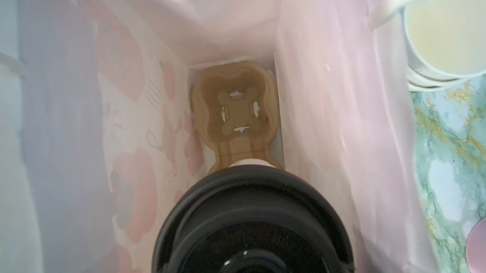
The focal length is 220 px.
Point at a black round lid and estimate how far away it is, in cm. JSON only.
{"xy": [253, 246], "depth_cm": 8.0}
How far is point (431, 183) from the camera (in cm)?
31.7
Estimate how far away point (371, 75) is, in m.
0.072
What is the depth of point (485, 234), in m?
0.295
